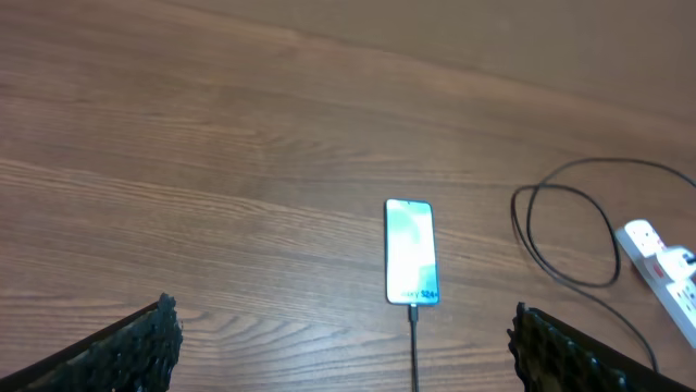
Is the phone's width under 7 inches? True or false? true
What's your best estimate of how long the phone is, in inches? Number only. 6.2
